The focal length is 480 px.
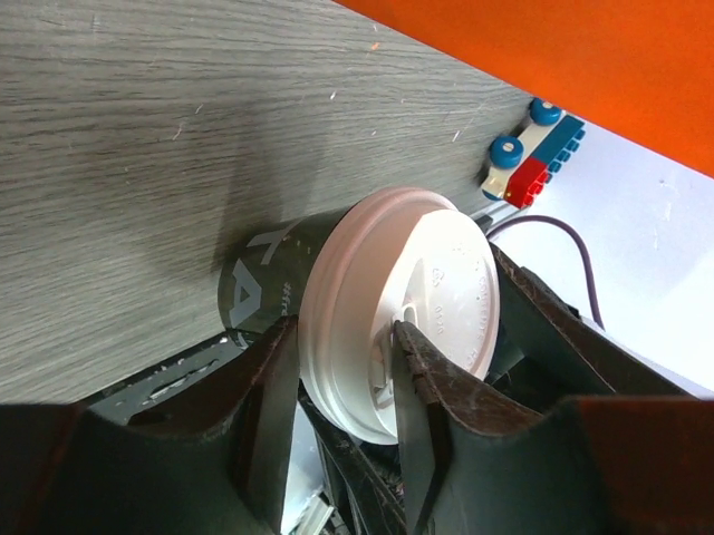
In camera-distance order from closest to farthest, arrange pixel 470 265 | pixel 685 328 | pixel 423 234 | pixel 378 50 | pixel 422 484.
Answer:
1. pixel 422 484
2. pixel 423 234
3. pixel 470 265
4. pixel 378 50
5. pixel 685 328

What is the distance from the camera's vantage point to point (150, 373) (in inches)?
8.86

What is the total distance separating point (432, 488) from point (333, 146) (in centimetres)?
18.7

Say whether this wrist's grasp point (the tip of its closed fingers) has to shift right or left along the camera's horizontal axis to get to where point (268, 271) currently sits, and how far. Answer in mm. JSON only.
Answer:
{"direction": "left", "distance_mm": 31}

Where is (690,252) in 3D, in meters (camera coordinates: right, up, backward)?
(0.432, 0.020, -0.626)

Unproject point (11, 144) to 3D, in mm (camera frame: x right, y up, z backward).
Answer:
(-88, 31, -121)

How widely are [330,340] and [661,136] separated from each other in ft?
0.310

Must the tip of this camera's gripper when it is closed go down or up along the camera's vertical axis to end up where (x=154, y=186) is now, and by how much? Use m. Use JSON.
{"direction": "up", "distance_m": 0.046}

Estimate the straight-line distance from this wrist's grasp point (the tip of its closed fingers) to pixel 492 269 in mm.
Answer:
65

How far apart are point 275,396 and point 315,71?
14.2 centimetres

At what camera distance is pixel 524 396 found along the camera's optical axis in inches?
8.62

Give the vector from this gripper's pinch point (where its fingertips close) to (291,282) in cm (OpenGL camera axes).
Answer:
(-2.0, 1.3, -3.1)

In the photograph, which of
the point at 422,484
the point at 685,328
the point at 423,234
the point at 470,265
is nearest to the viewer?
the point at 422,484

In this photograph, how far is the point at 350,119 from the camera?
232mm

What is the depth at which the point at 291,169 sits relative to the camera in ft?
0.718

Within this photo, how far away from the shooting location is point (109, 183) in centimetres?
14.9

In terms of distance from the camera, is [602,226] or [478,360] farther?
[602,226]

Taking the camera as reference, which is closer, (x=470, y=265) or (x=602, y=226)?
(x=470, y=265)

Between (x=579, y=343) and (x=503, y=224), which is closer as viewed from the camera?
(x=579, y=343)

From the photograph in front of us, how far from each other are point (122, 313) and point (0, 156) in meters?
0.082

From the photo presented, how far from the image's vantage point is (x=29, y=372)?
0.168 meters

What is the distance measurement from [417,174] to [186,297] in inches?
7.25

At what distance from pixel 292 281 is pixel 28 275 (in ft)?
0.277

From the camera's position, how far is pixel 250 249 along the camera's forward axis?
211 mm

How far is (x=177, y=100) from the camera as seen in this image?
0.152 m

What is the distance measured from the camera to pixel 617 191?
65.6 cm

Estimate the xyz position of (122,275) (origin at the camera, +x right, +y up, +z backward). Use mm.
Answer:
(-87, -3, -176)
